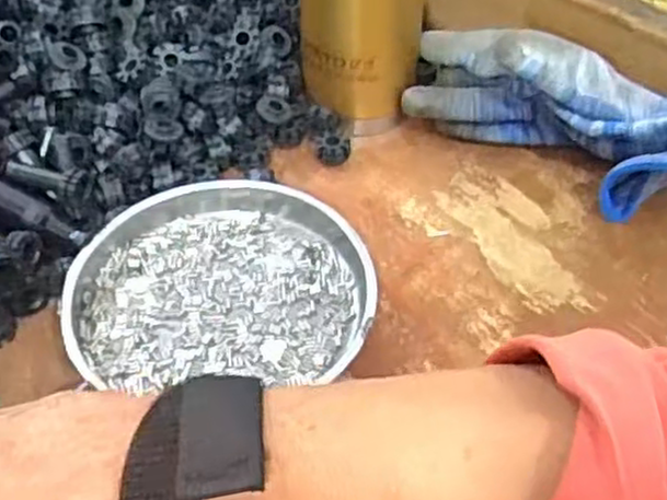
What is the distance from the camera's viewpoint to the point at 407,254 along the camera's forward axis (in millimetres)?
400

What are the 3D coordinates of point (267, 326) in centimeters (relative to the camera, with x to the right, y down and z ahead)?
(-2.9, 3.4, 37.1)

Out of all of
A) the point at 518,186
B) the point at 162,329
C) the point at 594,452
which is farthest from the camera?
the point at 518,186

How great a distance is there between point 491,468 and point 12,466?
0.397ft

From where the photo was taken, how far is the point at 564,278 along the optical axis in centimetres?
38.7

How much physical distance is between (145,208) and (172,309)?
0.177ft

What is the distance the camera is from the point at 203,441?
8.27 inches

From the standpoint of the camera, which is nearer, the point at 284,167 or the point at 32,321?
the point at 32,321

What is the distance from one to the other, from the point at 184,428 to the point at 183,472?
0.046ft

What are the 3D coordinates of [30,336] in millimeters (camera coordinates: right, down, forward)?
(-131, 37, 372)

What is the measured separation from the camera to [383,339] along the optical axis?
1.208 ft

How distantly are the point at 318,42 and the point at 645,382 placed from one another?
0.913ft

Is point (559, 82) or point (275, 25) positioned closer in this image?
point (559, 82)

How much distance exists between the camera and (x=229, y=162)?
0.429 meters

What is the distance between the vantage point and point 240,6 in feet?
1.569

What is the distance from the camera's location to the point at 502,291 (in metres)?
0.382

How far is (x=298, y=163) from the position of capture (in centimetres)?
43.8

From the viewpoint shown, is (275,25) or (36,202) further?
(275,25)

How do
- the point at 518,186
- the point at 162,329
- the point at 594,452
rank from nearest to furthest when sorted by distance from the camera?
1. the point at 594,452
2. the point at 162,329
3. the point at 518,186

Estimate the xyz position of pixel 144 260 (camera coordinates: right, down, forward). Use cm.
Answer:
(-8.8, 0.5, 39.3)

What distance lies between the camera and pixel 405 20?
1.365 feet

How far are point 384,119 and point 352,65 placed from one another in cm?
4.6

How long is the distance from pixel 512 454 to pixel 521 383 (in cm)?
2.6
